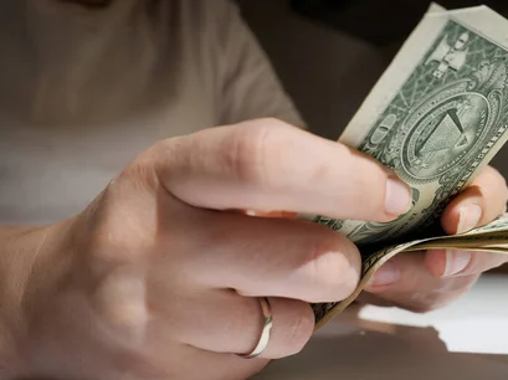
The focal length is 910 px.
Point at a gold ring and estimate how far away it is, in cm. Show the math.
Position in the image: (263, 330)
Edge pixels: (255, 357), (268, 298)
Apparent size = √((268 - 255)² + (357 - 298)²) = 60 px
Real size ≈ 1.9 cm
Depth = focal length × real size / apparent size = 910 × 1.9 / 60 = 28.8 cm
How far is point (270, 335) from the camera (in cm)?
29.7
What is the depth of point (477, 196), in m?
0.353
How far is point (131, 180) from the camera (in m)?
0.279
